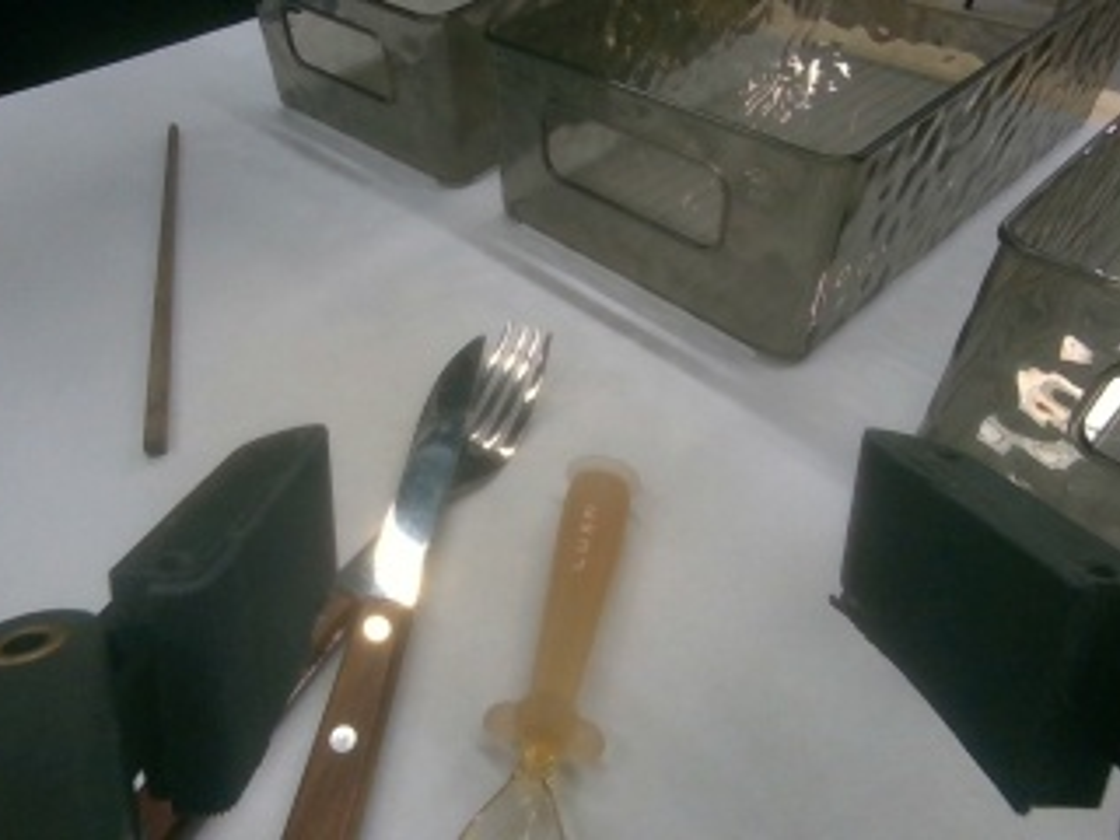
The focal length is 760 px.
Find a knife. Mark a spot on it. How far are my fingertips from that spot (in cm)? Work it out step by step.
Where the fingertips would meet: pixel (580, 478), depth ≈ 11.2 cm
Knife: pixel (327, 806), depth ≈ 16.2 cm
Forward = object depth - fingertip depth = 16.2 - 11.2 = 5.0 cm
Right of the fingertips ≈ -5.0 cm
Down from the fingertips ≈ 7.4 cm
Straight-line distance = √(forward² + right² + down²) = √(5.0² + (-5.0)² + 7.4²) = 10.2 cm
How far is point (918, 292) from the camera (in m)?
0.284
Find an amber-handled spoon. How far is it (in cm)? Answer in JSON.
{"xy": [540, 726], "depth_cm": 17.0}
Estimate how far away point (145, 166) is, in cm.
38.4
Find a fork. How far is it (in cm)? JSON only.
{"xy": [512, 369], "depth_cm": 25.7}
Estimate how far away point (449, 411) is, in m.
0.243
